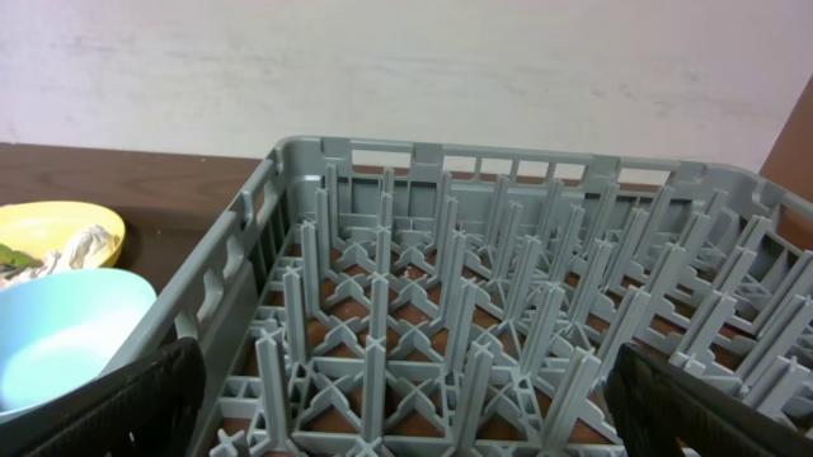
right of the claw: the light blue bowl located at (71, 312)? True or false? False.
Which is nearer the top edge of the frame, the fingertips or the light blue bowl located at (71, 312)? The light blue bowl located at (71, 312) is closer to the top edge than the fingertips.
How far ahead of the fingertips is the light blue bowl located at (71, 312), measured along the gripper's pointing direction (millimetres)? Around 165 millimetres forward.
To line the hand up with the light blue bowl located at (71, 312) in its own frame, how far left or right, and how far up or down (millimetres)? Move 236 millimetres left and 105 millimetres down.
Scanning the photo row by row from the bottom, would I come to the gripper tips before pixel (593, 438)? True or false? False.
